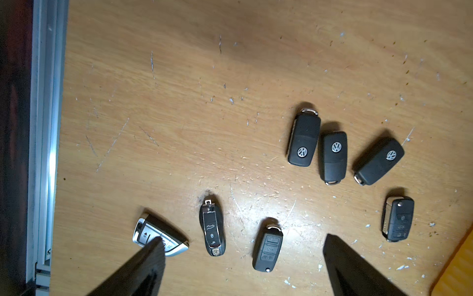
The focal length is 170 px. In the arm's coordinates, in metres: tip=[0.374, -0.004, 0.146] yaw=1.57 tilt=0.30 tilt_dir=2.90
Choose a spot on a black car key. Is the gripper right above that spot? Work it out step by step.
Black car key: at (386, 153)
Spot straight below the gripper: (234, 170)
Gap right in the image ≈ 0.198 m
Gap up in the image ≈ 0.023 m
Image right, in the arm's axes = (cos(yaw), sin(yaw)) = (cos(1.57), sin(1.57)) = (0.001, 1.000)
Image up, in the arm's axes = (-sin(yaw), cos(yaw)) = (-1.000, 0.001)
Move = gap right × image right + gap up × image up = 0.198 × (0.001, 1.000) + 0.023 × (-1.000, 0.001) = (-0.023, 0.198) m
Goal = tip + move = (0.374, -0.004) + (-0.023, 0.198) = (0.351, 0.194) m
Length of the move = √((-0.023)² + 0.198²) = 0.199 m
Lined up (within 0.02 m)? 0.199 ≥ 0.02, so no
